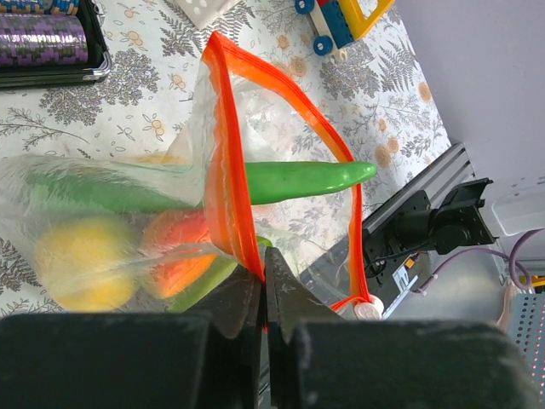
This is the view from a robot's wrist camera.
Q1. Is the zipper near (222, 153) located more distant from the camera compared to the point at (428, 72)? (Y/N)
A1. N.

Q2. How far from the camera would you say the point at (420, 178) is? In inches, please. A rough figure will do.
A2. 26 in.

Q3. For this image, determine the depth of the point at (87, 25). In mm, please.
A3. 314 mm.

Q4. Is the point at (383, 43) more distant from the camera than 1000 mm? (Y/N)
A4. N.

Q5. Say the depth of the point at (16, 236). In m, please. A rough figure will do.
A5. 0.28 m.

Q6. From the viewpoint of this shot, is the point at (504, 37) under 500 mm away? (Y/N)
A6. N.

